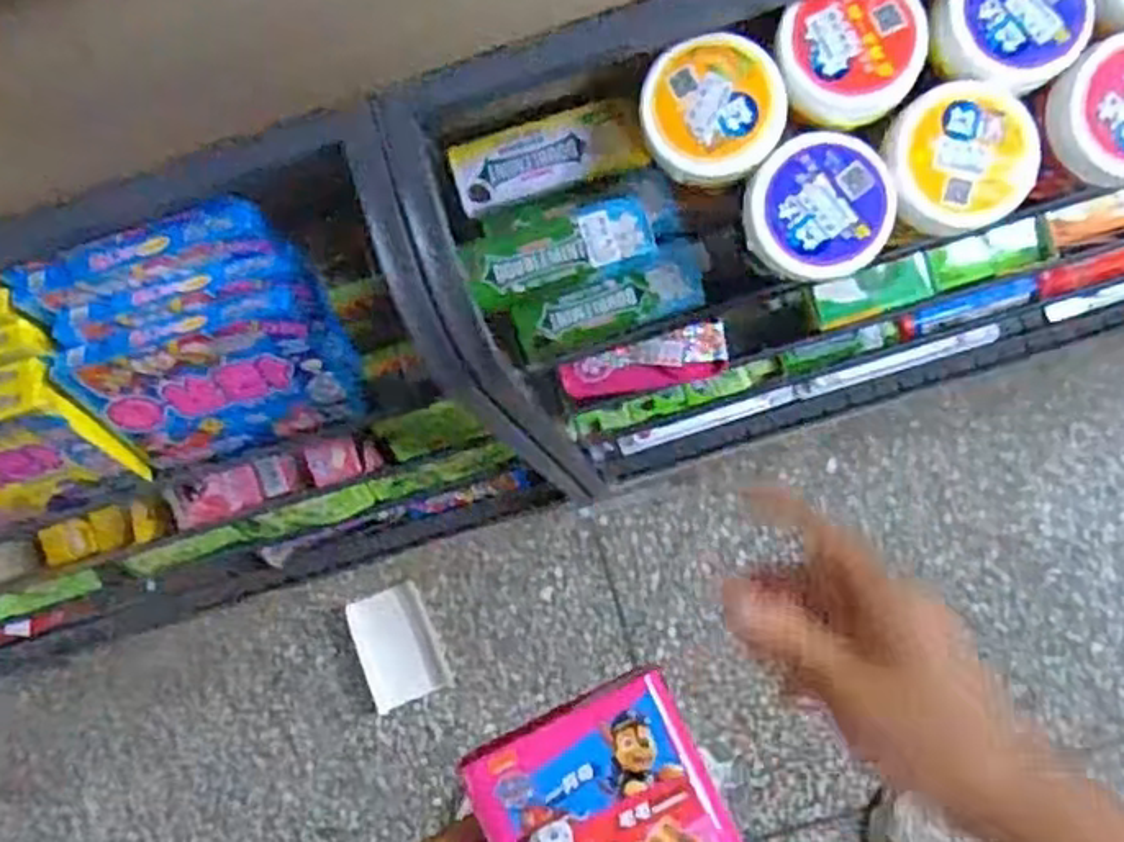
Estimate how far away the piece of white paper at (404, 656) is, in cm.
112.5
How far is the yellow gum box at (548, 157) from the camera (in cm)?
41.6
